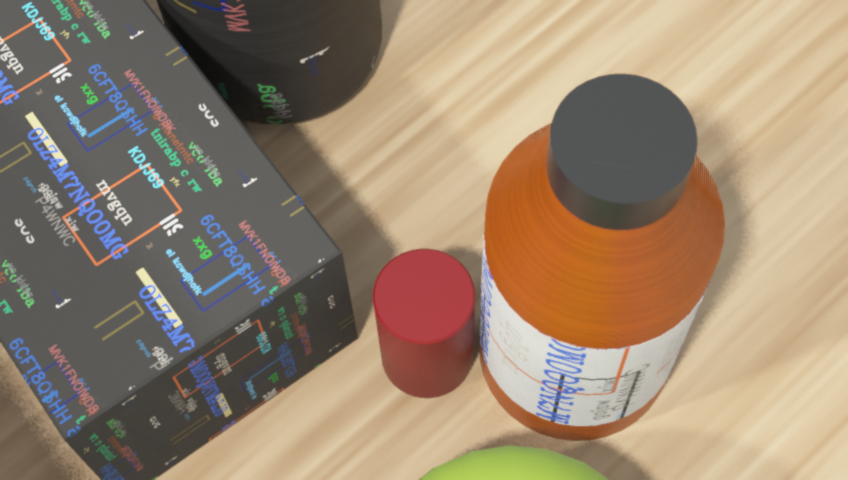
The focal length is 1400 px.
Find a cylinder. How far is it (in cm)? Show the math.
Pixel: (425, 322)
Endpoints: (376, 323), (473, 323)
Size in the image = 473 - 376 = 97 px
Actual size ≈ 2.5 cm
Distance = focal length · actual size / size in the image = 1400 · 2.5 / 97 = 36.1 cm
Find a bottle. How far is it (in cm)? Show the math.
Pixel: (596, 258)
Endpoints: (486, 208), (700, 302)
Size in the image = √((700 - 486)² + (302 - 208)²) = 234 px
Actual size ≈ 5.3 cm
Distance = focal length · actual size / size in the image = 1400 · 5.3 / 234 = 31.7 cm
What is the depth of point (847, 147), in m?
0.427
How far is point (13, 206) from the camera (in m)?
0.353
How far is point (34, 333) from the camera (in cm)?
33.9
